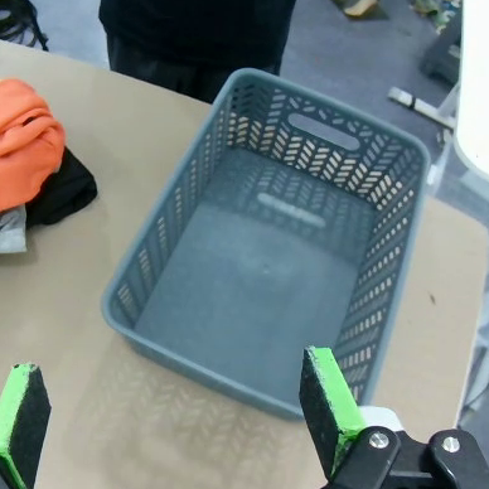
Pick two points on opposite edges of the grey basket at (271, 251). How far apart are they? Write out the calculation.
Real span ≈ 22.1 cm
Edges: (163, 193), (397, 300)
Apparent span = √((397 - 163)² + (300 - 193)²) = 257 px
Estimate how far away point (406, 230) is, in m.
0.402
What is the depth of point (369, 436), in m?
0.093
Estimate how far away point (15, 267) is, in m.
0.485
